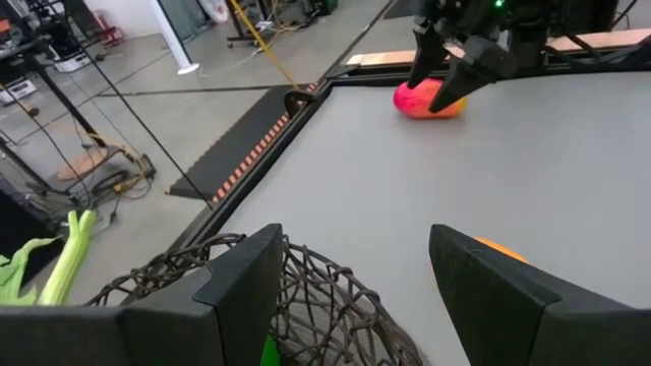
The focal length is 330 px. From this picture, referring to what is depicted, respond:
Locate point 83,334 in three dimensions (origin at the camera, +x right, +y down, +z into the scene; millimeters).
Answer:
(-27, 17, 36)

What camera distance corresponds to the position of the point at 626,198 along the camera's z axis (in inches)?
13.21

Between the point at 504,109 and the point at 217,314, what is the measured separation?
54.8 centimetres

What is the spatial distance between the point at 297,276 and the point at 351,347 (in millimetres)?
72

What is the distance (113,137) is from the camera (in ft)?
9.89

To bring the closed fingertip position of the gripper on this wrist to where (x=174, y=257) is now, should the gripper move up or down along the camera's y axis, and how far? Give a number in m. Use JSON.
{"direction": "down", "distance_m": 0.043}

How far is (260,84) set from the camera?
3.18 meters

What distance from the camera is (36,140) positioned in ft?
10.97

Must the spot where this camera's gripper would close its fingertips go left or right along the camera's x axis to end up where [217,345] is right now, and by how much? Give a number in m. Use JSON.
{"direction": "left", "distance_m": 0.030}

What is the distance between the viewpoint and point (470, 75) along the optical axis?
0.38 metres

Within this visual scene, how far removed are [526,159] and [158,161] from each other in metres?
2.69

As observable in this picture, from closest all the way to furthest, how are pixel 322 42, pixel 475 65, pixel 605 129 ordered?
pixel 475 65 → pixel 605 129 → pixel 322 42

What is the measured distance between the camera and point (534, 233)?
0.33 metres

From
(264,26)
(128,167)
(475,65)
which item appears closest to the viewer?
(475,65)

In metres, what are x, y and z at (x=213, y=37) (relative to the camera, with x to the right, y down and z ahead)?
(-1.810, -2.350, 5.158)

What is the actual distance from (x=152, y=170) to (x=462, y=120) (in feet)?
8.15

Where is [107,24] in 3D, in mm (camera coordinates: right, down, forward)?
(-3661, -2679, 5407)

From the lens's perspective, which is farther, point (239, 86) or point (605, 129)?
point (239, 86)

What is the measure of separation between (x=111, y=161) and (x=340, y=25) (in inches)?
113.21

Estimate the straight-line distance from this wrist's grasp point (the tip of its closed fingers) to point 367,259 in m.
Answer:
0.26

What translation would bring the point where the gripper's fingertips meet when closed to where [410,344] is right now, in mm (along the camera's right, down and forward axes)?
(35, 67, 70)

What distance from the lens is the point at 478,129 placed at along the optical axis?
48.2 centimetres

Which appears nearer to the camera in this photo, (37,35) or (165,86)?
(37,35)

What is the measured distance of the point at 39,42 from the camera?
2148 millimetres

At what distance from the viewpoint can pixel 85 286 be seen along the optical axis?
5.653ft

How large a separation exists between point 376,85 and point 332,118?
0.13 m
